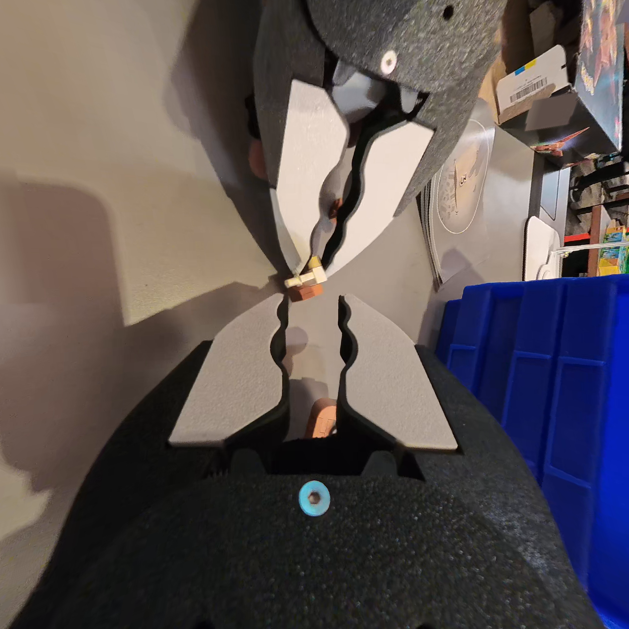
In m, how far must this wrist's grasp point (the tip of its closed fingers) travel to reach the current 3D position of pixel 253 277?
0.048

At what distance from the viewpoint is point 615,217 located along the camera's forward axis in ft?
10.429

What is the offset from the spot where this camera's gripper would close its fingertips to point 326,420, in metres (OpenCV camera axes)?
(0.007, 0.067, 0.001)

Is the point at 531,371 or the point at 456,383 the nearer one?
the point at 456,383

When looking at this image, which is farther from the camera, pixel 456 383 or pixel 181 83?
pixel 181 83

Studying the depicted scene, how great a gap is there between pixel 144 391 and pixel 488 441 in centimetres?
15.0

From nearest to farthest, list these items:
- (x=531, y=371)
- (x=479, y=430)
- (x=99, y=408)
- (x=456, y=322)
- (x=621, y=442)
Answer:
(x=479, y=430) < (x=99, y=408) < (x=621, y=442) < (x=531, y=371) < (x=456, y=322)

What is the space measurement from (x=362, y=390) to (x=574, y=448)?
189 mm

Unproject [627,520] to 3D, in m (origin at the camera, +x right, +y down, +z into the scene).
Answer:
(0.174, 0.114, 0.147)

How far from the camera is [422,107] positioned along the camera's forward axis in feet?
0.368

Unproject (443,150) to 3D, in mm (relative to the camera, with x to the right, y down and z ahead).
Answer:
(61, -77, 125)

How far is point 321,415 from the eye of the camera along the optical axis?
0.477 ft

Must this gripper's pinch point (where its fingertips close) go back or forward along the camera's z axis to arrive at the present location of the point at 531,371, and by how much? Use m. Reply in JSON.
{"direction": "forward", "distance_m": 0.054}

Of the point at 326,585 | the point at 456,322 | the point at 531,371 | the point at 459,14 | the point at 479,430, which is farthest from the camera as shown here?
the point at 456,322

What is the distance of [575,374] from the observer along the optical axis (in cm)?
18.0

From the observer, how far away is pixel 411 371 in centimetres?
8.4

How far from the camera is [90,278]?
0.124 meters

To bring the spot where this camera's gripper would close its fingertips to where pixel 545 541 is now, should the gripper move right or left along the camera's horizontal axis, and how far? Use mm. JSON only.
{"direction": "right", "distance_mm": 43}

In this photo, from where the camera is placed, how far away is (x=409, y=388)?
78 mm

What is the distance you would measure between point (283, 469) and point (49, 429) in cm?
12.3

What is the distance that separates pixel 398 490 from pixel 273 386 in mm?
41

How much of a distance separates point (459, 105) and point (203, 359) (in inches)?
5.77

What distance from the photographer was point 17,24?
0.109 meters

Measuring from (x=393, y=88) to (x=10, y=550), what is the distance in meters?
0.252

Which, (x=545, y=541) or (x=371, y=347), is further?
(x=371, y=347)

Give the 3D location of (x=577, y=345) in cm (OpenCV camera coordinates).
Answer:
(18.4, 2.2, 18.4)

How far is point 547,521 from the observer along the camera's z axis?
0.051 metres
